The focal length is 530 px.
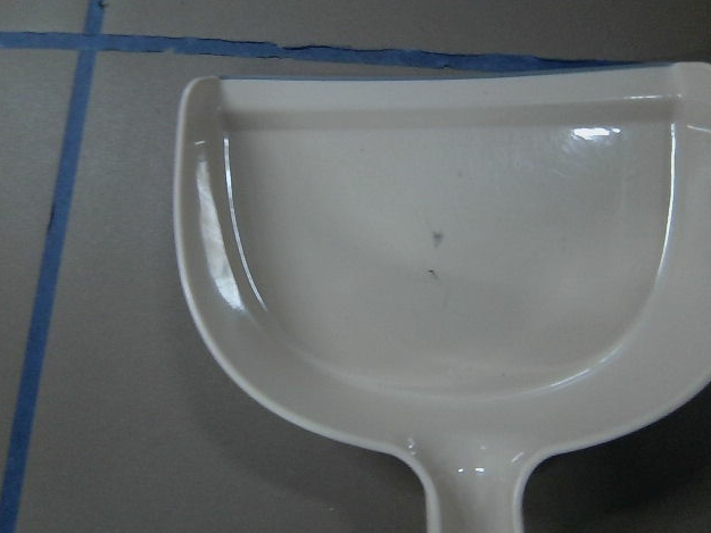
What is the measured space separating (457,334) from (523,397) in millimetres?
39

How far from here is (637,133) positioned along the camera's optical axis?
0.254 m

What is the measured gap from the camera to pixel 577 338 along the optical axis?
240 mm

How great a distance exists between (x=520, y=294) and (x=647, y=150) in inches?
3.70

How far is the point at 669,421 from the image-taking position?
23.2 centimetres

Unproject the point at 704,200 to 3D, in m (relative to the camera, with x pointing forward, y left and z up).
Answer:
(0.242, -0.161, 0.030)

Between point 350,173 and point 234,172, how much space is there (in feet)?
0.190

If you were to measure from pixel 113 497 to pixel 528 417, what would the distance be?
196 millimetres

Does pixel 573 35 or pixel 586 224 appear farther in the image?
pixel 573 35

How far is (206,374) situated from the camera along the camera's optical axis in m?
0.256

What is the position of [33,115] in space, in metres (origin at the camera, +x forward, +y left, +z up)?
(0.291, 0.177, 0.083)

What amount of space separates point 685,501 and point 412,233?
16.8 centimetres

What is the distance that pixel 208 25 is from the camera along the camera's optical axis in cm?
29.0

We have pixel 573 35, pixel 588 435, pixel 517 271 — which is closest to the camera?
pixel 588 435

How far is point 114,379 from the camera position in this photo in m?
0.260

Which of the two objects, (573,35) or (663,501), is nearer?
(663,501)

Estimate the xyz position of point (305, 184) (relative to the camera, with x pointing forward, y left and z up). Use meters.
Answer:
(0.258, 0.024, 0.040)

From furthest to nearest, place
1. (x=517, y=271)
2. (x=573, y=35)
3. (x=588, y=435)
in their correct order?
1. (x=573, y=35)
2. (x=517, y=271)
3. (x=588, y=435)

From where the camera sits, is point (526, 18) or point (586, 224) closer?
point (586, 224)

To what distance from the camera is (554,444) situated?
21.9cm

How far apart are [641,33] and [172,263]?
0.265m

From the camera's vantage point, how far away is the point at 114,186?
0.912 feet

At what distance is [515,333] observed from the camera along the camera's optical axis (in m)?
0.241
